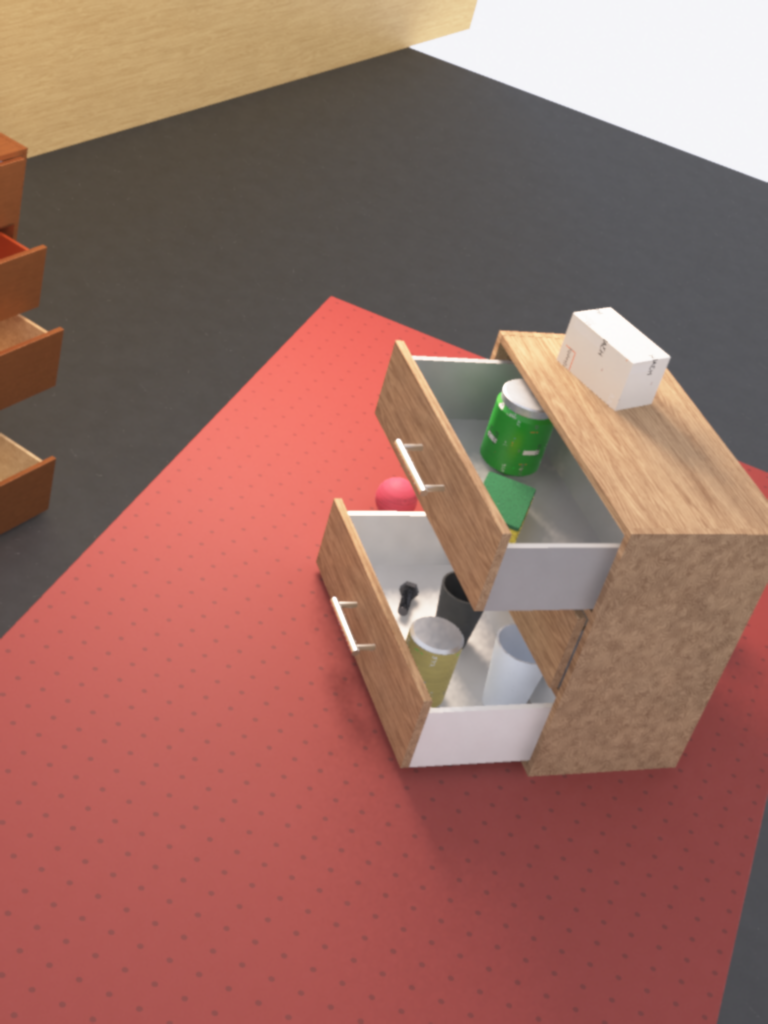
Query: Tell me the distance from the camera to point (486, 615).
Result: The depth of point (486, 615) is 233 cm.
Query: Tell me the distance from the camera to the cup near (510, 670).
Result: The depth of the cup near (510, 670) is 210 cm.
Query: Tell me the distance from the camera to the ball near (395, 496).
Result: The depth of the ball near (395, 496) is 244 cm.
Query: Tell me the distance from the camera to the jar near (516, 431).
Result: The depth of the jar near (516, 431) is 210 cm.
Query: Tell me the distance from the camera to the bolt near (407, 597).
Result: The depth of the bolt near (407, 597) is 229 cm.
Query: Tell me the distance from the camera to point (495, 438).
Result: The depth of point (495, 438) is 212 cm.
Query: Estimate the distance between the camera and point (657, 387).
Result: From where the picture was taken, point (657, 387) is about 211 cm away.
